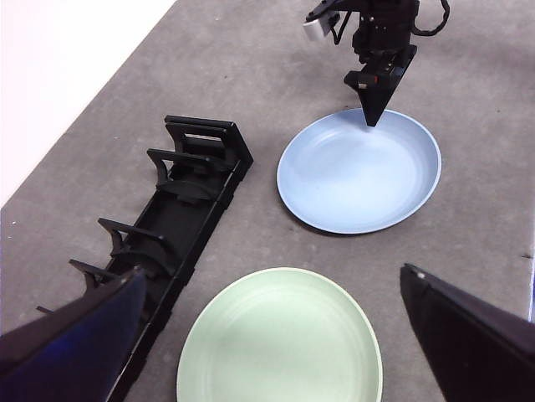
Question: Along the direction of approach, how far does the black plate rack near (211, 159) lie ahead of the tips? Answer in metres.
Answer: 0.386 m

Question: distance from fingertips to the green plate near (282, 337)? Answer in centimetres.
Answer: 3.1 cm

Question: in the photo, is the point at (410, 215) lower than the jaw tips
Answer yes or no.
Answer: no

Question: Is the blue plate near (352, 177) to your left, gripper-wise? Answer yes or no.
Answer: no

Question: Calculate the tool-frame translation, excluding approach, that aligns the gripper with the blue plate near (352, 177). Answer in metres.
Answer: right: 0.101 m and down: 0.071 m

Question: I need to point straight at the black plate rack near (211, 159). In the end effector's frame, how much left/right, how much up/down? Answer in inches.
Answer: left: 3.4 in and down: 2.1 in

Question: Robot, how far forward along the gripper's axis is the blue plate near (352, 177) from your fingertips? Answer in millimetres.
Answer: 355 mm

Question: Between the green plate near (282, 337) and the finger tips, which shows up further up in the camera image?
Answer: the finger tips

